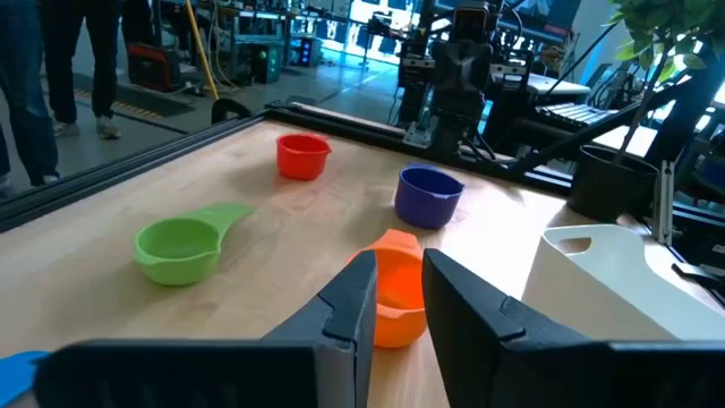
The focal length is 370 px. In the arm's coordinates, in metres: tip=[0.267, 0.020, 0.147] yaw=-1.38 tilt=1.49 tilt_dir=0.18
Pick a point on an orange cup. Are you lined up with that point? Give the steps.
Orange cup: pixel (401, 323)
Spot straight below the gripper: below the picture
Offset right in the picture ≈ 0.037 m
Offset up in the picture ≈ 0.110 m
Picture right, in the arm's axes = (cos(yaw), sin(yaw)) = (cos(-1.38), sin(-1.38)) = (0.190, -0.982)
Picture up, in the arm's axes = (-sin(yaw), cos(yaw)) = (0.982, 0.190)
Move = offset right * picture right + offset up * picture up = 0.037 * (0.190, -0.982) + 0.110 * (0.982, 0.190) = (0.115, -0.015) m
New position = tip + move = (0.267, 0.020) + (0.115, -0.015) = (0.382, 0.005) m
Distance to move = sqrt(0.115^2 + (-0.015)^2) = 0.116 m
Lined up (within 0.02 m)? 0.116 >= 0.02, so no
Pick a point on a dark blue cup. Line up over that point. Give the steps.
Dark blue cup: pixel (428, 193)
Spot straight below the gripper: below the picture
Offset right in the picture ≈ 0.082 m
Offset up in the picture ≈ 0.314 m
Picture right, in the arm's axes = (cos(yaw), sin(yaw)) = (cos(-1.38), sin(-1.38)) = (0.190, -0.982)
Picture up, in the arm's axes = (-sin(yaw), cos(yaw)) = (0.982, 0.190)
Move = offset right * picture right + offset up * picture up = 0.082 * (0.190, -0.982) + 0.314 * (0.982, 0.190) = (0.324, -0.021) m
New position = tip + move = (0.267, 0.020) + (0.324, -0.021) = (0.591, -0.001) m
Distance to move = sqrt(0.324^2 + (-0.021)^2) = 0.325 m
Lined up to begin with (within 0.02 m)? 0.325 >= 0.02, so no
